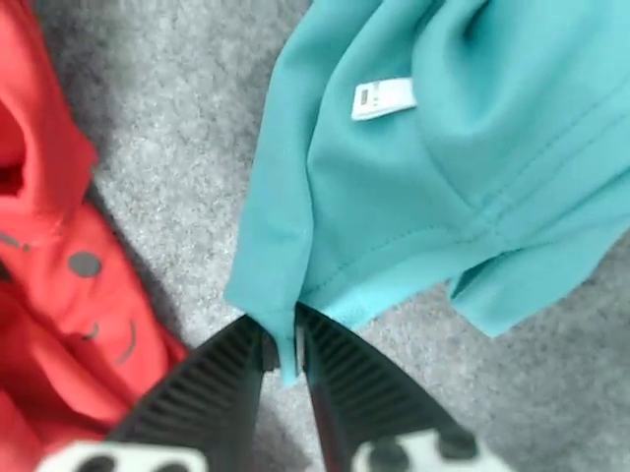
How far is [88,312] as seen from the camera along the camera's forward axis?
0.484ft

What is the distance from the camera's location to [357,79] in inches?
5.02

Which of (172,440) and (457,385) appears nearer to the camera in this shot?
(172,440)

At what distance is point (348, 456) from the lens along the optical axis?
7.7 centimetres

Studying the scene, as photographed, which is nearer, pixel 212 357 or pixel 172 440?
pixel 172 440

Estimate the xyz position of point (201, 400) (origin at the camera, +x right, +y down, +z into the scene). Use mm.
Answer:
(-23, 33, 91)

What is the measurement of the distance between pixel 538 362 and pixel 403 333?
0.05m

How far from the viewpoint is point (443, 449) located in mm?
73

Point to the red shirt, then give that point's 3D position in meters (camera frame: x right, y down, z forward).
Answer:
(44,265), at (-0.084, 0.009, 0.140)

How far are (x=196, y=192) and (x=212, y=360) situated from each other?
0.07 metres

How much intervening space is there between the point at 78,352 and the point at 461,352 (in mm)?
137

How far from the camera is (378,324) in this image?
0.17m

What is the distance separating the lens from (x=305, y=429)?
0.589 ft

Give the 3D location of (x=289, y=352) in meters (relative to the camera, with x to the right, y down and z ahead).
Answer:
(-0.007, 0.033, 0.126)

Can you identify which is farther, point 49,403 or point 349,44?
point 49,403

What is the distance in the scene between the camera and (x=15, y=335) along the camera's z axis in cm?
14.6

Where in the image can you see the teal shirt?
[394, 187]

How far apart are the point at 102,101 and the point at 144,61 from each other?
0.062ft

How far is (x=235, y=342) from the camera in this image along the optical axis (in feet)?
0.37
